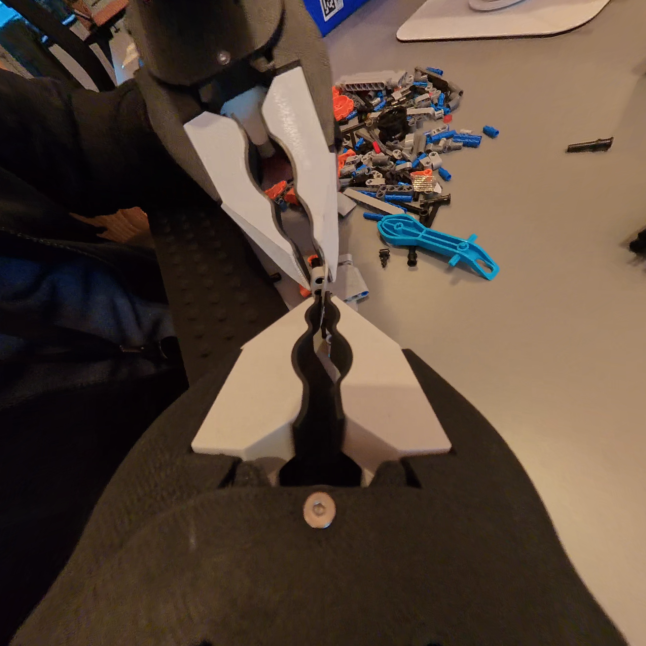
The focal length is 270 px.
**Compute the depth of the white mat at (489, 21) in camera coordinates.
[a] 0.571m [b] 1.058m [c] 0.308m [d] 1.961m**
c

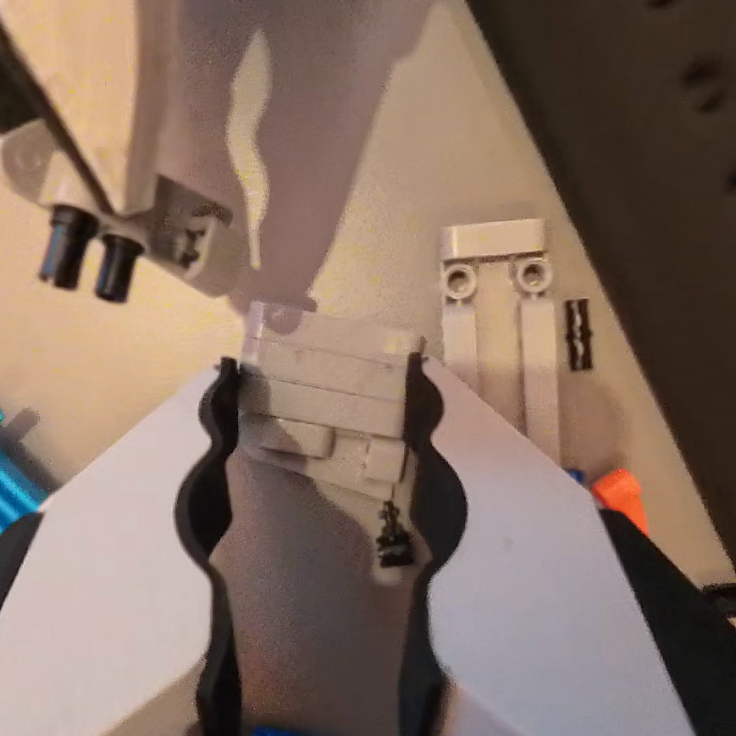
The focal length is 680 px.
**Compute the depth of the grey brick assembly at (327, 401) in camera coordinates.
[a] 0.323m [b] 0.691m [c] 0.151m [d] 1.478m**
c

